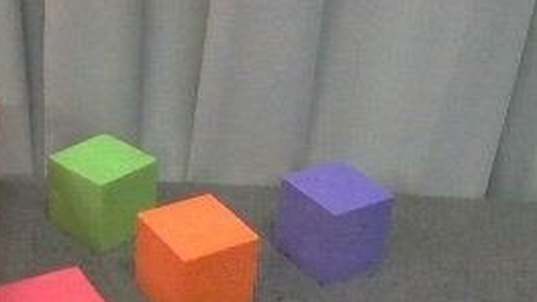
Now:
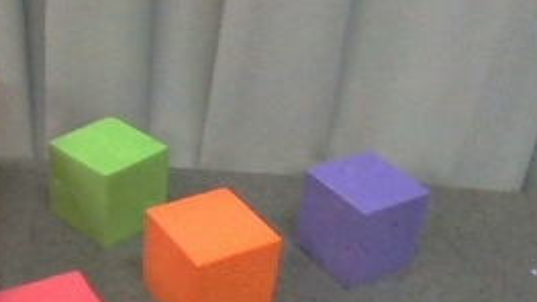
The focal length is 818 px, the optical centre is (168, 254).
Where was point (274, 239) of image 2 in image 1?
[254, 237]
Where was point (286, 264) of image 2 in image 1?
[267, 264]
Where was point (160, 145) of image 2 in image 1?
[150, 158]
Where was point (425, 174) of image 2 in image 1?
[396, 183]
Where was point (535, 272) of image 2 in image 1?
[496, 268]
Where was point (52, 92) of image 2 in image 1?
[50, 113]
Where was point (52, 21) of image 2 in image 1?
[49, 47]
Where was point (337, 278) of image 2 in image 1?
[314, 276]
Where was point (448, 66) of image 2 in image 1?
[412, 83]
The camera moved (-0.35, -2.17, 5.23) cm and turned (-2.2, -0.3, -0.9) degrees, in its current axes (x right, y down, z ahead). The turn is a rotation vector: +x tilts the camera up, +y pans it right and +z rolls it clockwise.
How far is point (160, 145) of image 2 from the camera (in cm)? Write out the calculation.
Same point in image 1: (150, 158)
Lens distortion: small
Corrected for the turn = (150, 158) rotated by (2.2, 0.3, 0.9) degrees = (156, 126)
Disparity in y = 126 - 145 = -19 px
Pixels from centre = 126 - 254 = -128 px
Depth = (focal length · move down - pixels from centre · move ahead) / disparity = (818 · (-2.17) - (-128) · 5.23) / (-19) = (-1775.06 - (-669.44)) / (-19) = -1105.62 / (-19) = 58.2 cm
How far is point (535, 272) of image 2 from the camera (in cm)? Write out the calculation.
Same point in image 1: (496, 268)
Lens distortion: small
Corrected for the turn = (496, 268) rotated by (2.2, 0.3, 0.9) degrees = (501, 242)
Disparity in x = 501 - 535 = -34 px
Pixels from centre = 501 - 168 = 333 px
Depth = (focal length · move right - pixels from centre · move ahead) / disparity = (818 · (-0.35) - 333 · 5.23) / (-34) = (-286.3 - 1741.59) / (-34) = -2027.89 / (-34) = 59.6 cm
